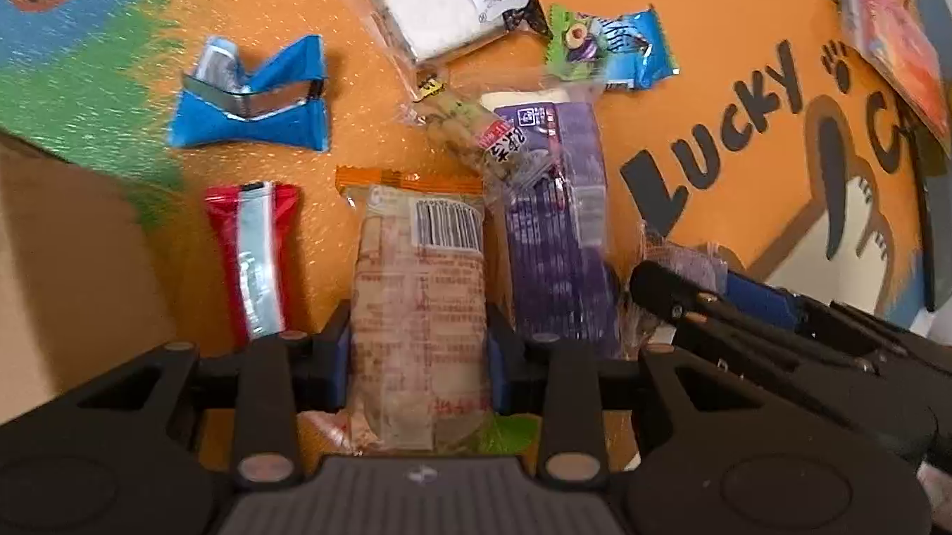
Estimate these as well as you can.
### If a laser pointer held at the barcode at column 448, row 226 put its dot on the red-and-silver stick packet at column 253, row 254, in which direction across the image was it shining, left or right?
left

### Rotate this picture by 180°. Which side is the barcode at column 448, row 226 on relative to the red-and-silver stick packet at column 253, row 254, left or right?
left

